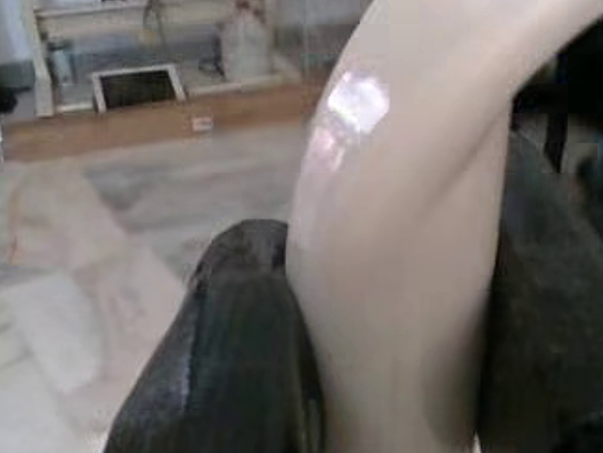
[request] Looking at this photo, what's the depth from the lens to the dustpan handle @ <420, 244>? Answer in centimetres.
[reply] Roughly 6.5 centimetres from the viewpoint.
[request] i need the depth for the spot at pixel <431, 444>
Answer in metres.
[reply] Approximately 0.079 metres.
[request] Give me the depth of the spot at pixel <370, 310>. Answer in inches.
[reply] Roughly 2.7 inches from the viewpoint.
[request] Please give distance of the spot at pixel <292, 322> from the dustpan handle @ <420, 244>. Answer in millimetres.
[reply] It comes to 14 millimetres.
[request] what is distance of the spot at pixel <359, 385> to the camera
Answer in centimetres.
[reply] Depth: 7.3 centimetres.
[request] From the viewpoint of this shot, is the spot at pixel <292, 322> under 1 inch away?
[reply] no
